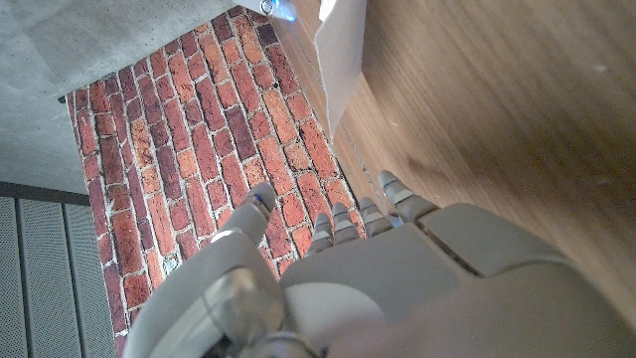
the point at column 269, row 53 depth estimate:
76.3 cm
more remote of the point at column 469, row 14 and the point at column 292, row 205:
The point at column 292, row 205
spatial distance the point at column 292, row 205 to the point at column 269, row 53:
49.5 cm
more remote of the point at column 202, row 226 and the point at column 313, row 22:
The point at column 202, row 226
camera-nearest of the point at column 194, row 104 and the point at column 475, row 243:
The point at column 475, row 243
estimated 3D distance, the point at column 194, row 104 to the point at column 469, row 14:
84.0 cm
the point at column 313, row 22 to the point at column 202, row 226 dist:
59.5 cm
